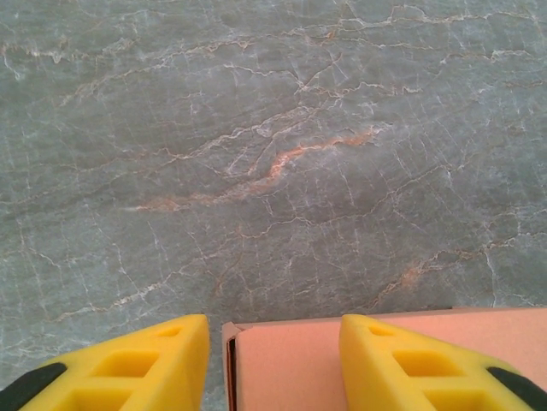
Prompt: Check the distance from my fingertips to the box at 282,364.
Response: 0.5 in

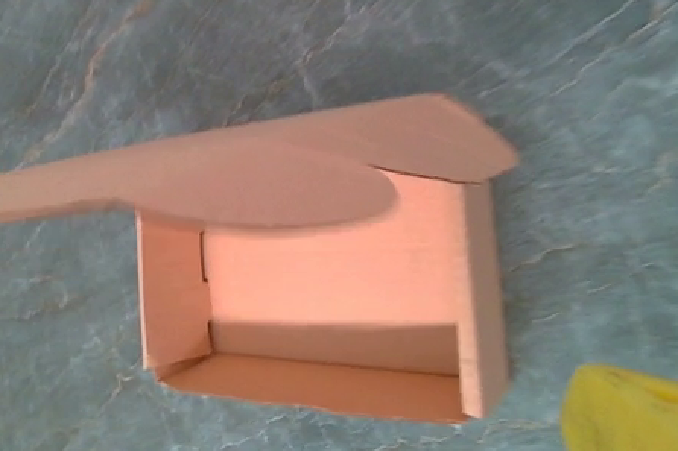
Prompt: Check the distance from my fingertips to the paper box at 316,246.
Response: 6.9 in

